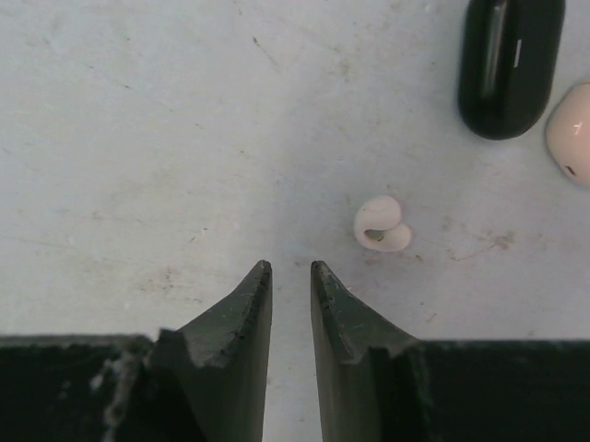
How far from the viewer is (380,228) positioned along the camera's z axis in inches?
7.12

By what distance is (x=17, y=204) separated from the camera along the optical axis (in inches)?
5.30

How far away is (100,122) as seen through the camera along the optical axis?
13.5 cm

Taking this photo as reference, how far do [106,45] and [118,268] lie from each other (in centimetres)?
7.9

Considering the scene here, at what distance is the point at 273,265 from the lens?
0.561 ft

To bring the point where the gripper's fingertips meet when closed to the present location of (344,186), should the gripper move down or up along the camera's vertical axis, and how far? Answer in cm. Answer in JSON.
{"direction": "up", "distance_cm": 3.3}

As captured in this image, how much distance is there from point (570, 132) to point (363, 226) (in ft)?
0.340

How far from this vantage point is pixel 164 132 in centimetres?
14.2

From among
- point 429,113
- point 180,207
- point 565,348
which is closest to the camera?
point 565,348

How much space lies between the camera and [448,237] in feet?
0.642

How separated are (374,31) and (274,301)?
119mm

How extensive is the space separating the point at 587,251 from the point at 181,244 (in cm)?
22.9

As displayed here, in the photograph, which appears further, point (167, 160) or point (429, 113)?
point (429, 113)

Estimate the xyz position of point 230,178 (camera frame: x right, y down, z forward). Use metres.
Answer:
(-0.025, -0.017, 0.154)

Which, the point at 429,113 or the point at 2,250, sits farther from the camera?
the point at 429,113

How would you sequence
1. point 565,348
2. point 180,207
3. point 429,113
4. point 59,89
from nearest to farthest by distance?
point 565,348 → point 59,89 → point 180,207 → point 429,113

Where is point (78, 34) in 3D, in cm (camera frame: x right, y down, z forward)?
(-6.9, -6.0, 12.6)

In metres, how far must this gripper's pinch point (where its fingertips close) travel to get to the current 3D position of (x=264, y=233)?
0.023

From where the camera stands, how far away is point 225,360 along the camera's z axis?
6.9 centimetres

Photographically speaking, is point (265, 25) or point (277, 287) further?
point (277, 287)

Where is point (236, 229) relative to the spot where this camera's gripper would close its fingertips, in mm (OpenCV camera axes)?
(-21, -15, 12)

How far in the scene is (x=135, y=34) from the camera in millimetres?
131

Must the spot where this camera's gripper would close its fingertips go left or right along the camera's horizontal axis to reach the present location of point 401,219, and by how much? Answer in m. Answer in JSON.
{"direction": "right", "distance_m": 0.051}

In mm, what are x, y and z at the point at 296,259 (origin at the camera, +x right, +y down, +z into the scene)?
(1, 17, 174)

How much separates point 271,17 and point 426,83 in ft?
0.232

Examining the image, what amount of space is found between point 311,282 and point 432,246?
68 mm

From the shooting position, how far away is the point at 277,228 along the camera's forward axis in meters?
0.167
